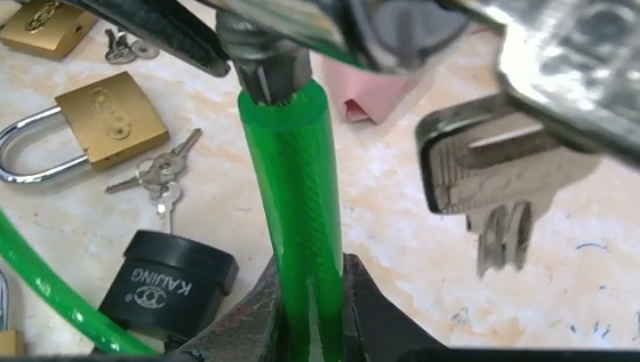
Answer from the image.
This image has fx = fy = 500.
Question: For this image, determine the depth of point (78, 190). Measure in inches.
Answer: It's 11.9 in away.

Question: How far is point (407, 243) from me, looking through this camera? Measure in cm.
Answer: That's 29.0 cm.

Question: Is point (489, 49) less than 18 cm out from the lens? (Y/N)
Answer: N.

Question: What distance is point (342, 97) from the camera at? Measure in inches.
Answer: Its depth is about 13.0 in.

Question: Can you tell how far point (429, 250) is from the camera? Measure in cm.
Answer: Depth: 28.8 cm.

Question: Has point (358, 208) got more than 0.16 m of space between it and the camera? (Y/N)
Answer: Y.

